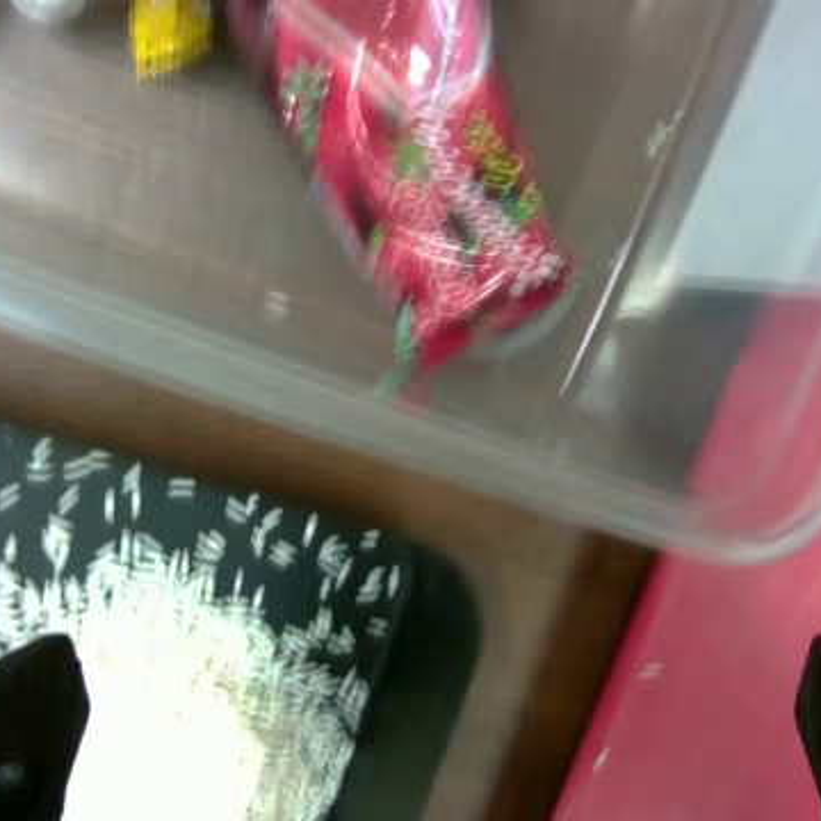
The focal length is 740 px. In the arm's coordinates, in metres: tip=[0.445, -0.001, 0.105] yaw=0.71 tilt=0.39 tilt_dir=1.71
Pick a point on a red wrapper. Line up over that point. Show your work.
Red wrapper: pixel (372, 64)
Where the gripper would land: (357, 481)
Offset right in the image ≈ 0.001 m
Offset up in the image ≈ 0.099 m
Image right, in the arm's axes = (cos(yaw), sin(yaw)) = (cos(0.71), sin(0.71)) = (0.758, 0.652)
Image up, in the arm's axes = (-sin(yaw), cos(yaw)) = (-0.652, 0.758)
Move = offset right · image right + offset up · image up = 0.001 · (0.758, 0.652) + 0.099 · (-0.652, 0.758) = (-0.064, 0.076) m
Target = tip + move = (0.445, -0.001) + (-0.064, 0.076) = (0.381, 0.075) m
Length of the move = √((-0.064)² + 0.076²) = 0.099 m
Already lined up (within 0.02 m)? 0.099 ≥ 0.02, so no
